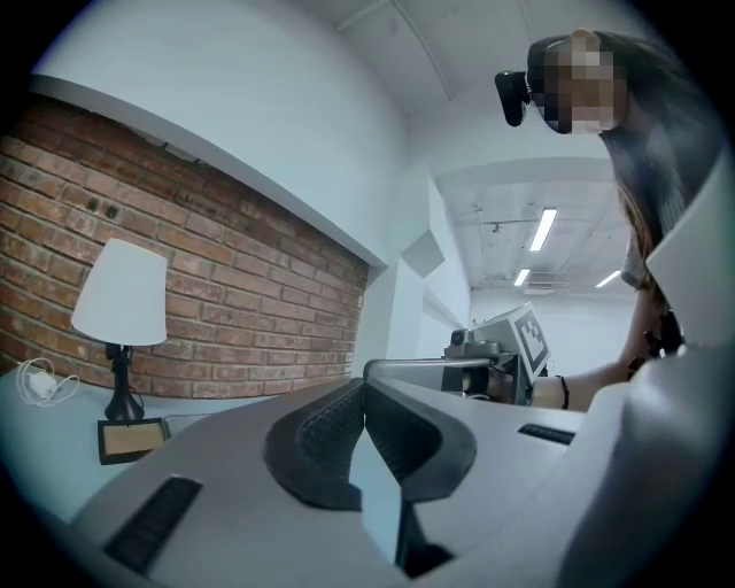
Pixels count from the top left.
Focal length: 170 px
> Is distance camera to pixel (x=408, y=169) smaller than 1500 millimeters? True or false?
true
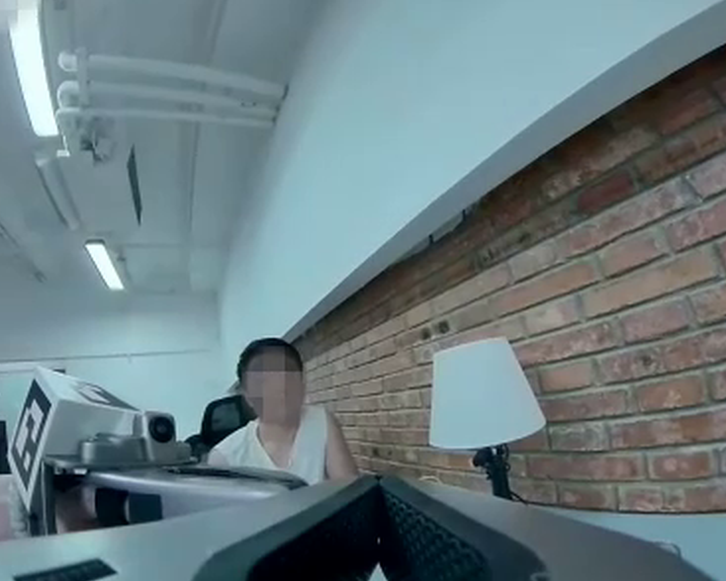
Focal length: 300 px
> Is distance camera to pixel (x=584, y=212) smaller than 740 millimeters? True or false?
true
